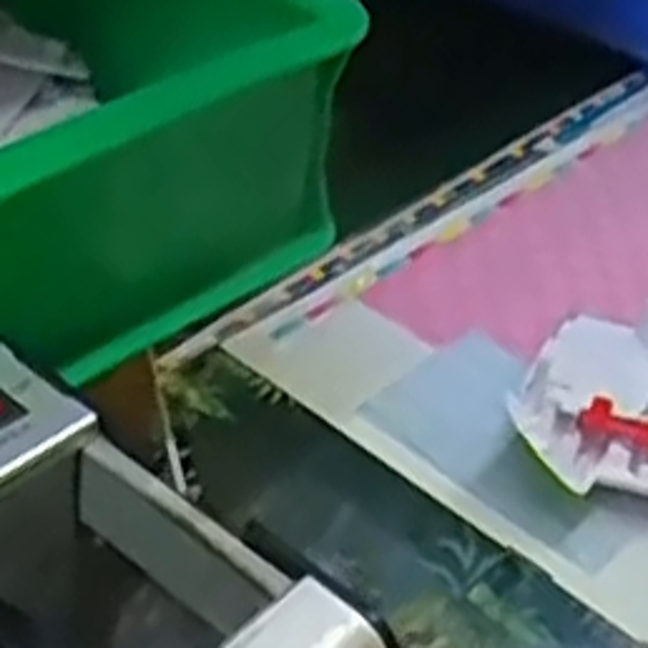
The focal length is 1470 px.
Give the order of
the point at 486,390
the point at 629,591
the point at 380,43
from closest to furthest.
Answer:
the point at 629,591 → the point at 486,390 → the point at 380,43

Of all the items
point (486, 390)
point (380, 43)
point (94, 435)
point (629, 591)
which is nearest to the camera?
point (94, 435)

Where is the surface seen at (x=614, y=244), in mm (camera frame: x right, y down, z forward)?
(125, -34, 627)

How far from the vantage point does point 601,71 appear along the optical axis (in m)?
0.763

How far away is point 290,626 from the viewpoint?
274 millimetres

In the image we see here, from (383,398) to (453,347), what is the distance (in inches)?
1.53

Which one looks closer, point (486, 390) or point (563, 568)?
point (563, 568)

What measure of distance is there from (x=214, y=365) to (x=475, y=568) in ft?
0.431

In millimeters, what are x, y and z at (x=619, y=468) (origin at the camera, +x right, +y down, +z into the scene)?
(100, 49, 495)

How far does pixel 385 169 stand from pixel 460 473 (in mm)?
449

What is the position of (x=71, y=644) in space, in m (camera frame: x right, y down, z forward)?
(-0.060, 0.076, 0.356)

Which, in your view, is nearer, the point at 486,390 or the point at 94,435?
the point at 94,435

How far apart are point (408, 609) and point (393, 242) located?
19.2 cm

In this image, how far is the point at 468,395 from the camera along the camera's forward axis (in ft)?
1.778

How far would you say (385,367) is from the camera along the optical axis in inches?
21.77

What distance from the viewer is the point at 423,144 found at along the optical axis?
0.901 meters

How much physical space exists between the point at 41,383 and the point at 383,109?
60.5cm

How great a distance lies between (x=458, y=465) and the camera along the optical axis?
1.678 ft

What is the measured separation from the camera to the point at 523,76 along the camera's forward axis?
31.99 inches

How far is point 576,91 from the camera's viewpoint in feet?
2.582

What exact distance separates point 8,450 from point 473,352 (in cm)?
28.1

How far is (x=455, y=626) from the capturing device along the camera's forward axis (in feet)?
1.510
